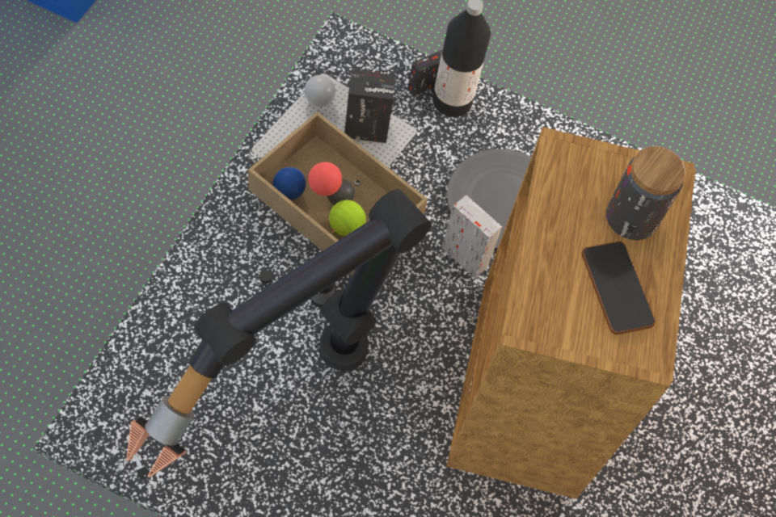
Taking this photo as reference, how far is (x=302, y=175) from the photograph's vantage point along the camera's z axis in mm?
2251

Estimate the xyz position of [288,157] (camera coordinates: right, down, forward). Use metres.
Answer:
(-0.205, -0.210, 2.325)

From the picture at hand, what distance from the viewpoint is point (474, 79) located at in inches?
91.59

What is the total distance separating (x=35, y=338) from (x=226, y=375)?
116.6cm

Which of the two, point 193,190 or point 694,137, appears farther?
point 694,137

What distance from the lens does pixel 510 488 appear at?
2.039m

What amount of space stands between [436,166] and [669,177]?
850mm

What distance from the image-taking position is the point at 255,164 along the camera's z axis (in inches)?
87.78

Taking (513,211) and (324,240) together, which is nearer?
(513,211)

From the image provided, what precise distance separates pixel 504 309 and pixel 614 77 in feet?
6.814

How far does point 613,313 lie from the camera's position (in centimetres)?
160.5

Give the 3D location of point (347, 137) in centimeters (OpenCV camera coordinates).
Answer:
(-8.3, -24.5, 228.1)

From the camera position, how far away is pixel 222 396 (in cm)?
207.1

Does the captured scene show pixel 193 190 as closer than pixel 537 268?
No

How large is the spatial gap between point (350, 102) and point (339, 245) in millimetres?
538

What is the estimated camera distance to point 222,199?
2.273 m

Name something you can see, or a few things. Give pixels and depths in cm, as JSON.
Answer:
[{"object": "box", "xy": [424, 73], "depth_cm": 238.7}]

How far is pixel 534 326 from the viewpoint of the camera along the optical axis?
1.592m
